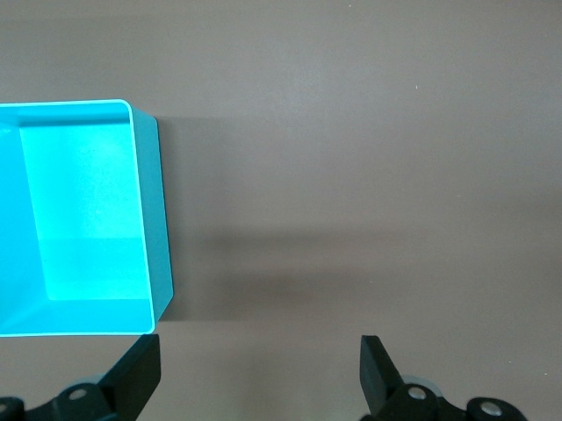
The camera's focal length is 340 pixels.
A straight line from the spot at pixel (414, 103) to the bin located at (151, 220) would be 42.4 centimeters long.
The estimated depth of the spot at pixel (75, 77) from the camera is 51.8 centimeters.
The bin located at (151, 220) is at a depth of 48.9 centimeters.
